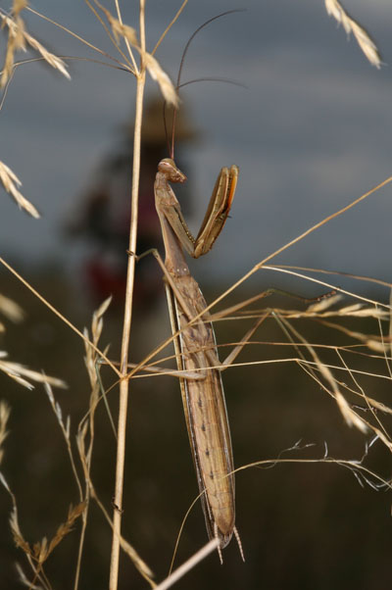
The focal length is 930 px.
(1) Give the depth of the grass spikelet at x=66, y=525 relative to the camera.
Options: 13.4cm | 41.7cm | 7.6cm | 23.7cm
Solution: 13.4cm
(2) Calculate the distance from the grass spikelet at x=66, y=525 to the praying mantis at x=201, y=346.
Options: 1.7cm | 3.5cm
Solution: 3.5cm
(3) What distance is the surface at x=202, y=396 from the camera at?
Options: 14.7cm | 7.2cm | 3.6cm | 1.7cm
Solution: 14.7cm
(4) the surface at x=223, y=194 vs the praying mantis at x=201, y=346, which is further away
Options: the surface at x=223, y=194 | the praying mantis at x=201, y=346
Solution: the praying mantis at x=201, y=346
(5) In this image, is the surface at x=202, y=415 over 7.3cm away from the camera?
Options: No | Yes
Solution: Yes
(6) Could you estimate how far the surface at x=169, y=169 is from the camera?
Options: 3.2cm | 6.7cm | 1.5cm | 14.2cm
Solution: 14.2cm
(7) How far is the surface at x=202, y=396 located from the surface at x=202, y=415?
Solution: 0.3cm
